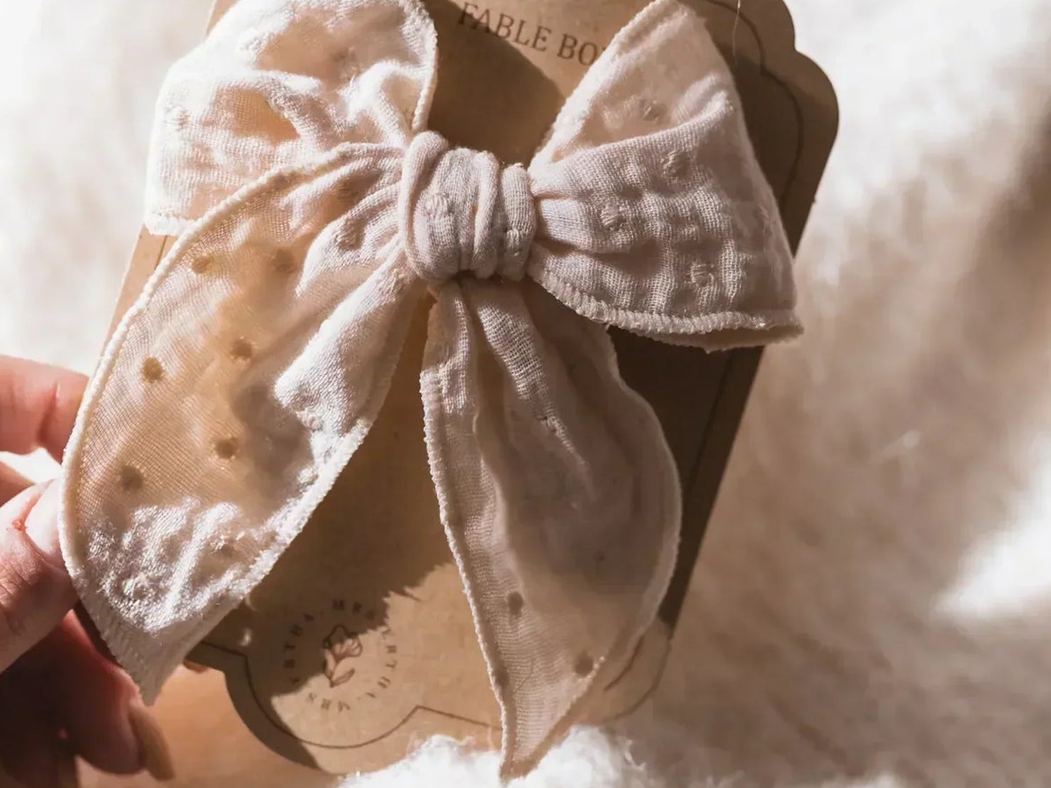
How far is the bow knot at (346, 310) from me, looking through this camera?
Maybe 30.6 cm.
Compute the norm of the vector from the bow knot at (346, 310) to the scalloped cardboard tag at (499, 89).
I'd say 4.2 cm.
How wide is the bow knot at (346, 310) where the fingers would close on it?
Just about 9.9 cm.
